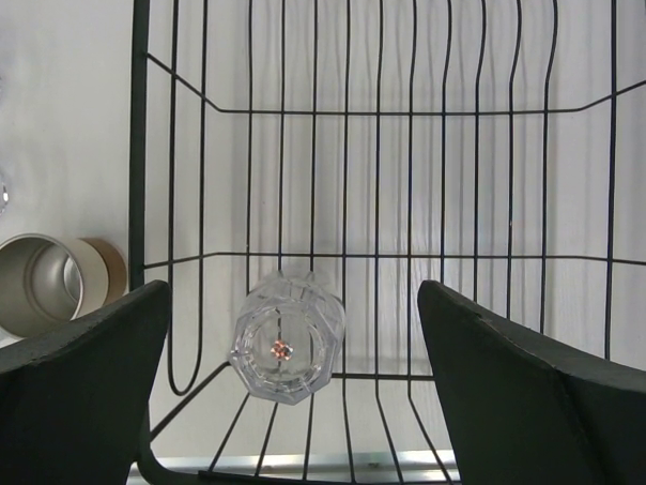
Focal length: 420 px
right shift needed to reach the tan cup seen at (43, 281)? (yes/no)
No
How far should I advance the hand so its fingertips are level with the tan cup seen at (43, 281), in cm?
10.9 centimetres
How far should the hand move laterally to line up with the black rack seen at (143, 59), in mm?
82 millimetres left
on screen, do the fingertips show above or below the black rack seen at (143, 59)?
Below
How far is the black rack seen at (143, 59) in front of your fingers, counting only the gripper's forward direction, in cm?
13.5 centimetres
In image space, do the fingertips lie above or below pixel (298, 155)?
Below
